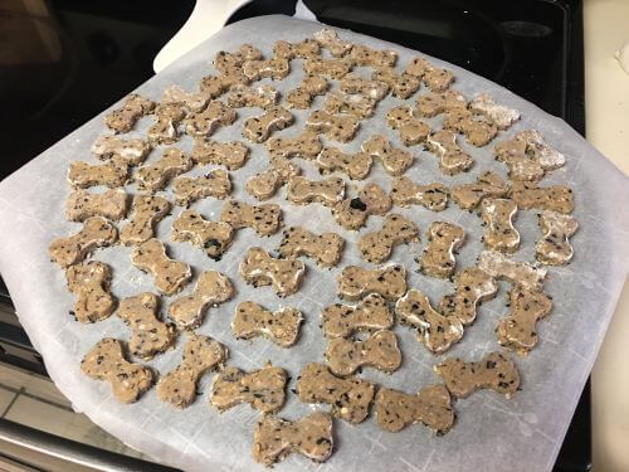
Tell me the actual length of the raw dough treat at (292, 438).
about 4.2 cm
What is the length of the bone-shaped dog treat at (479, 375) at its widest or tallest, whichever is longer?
about 4.8 cm
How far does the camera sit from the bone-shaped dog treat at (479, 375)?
about 49.8 cm
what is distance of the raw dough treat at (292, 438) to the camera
about 47.4 cm
